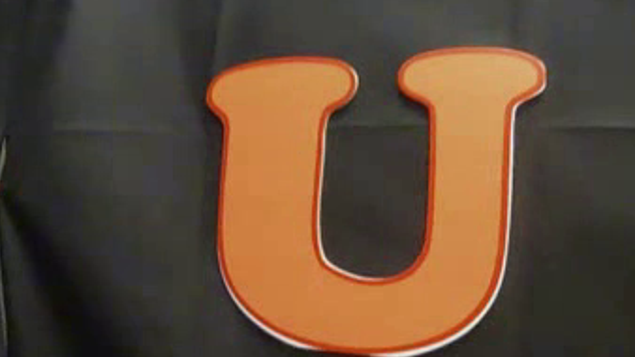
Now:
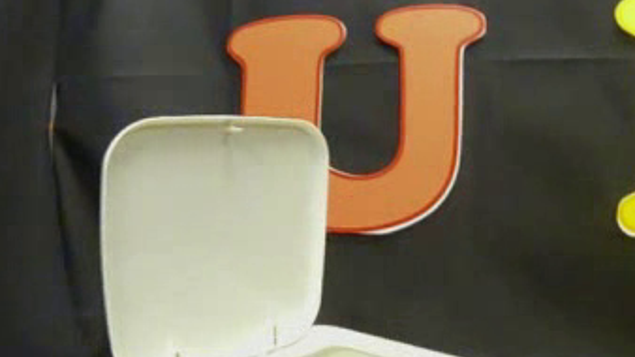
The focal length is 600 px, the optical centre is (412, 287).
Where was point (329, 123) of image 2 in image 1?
[333, 203]
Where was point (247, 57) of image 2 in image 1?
[229, 111]
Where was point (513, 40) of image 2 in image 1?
[579, 100]
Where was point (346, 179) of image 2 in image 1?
[354, 282]
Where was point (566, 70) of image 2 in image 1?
out of view
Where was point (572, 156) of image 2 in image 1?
out of view
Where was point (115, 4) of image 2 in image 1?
[80, 38]
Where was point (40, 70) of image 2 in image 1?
out of view
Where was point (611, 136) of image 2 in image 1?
out of view
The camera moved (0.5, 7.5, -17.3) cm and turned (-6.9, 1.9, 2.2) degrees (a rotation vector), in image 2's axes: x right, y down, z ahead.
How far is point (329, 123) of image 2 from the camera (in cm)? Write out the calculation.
Match in image 1: (333, 203)
Lens distortion: too large to triangulate
Estimated depth ≈ 68.0 cm
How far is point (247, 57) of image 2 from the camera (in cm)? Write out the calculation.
Match in image 1: (229, 111)
Lens distortion: too large to triangulate
Estimated depth ≈ 69.1 cm
